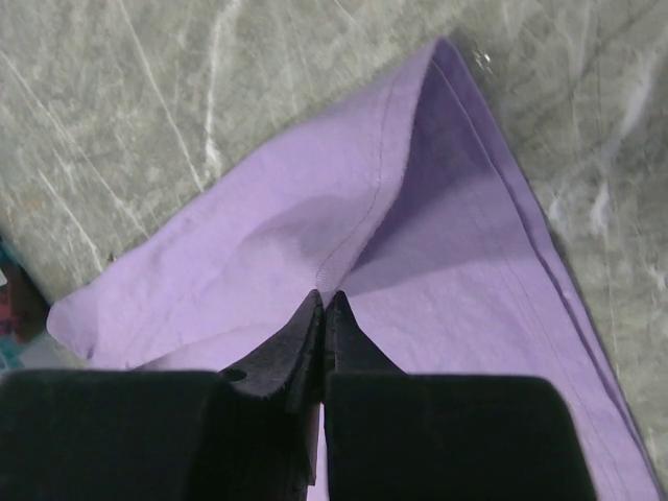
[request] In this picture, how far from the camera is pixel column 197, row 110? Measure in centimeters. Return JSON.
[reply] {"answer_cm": 25.2}
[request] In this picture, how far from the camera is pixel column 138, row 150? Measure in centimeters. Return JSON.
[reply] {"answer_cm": 30.9}
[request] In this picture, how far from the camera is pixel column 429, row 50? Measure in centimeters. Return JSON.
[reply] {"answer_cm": 15.9}
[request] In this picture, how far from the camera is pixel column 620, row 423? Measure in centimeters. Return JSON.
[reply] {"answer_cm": 18.9}
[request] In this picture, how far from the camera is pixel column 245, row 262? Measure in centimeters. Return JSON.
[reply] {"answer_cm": 28.1}
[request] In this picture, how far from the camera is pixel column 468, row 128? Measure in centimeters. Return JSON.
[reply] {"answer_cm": 16.6}
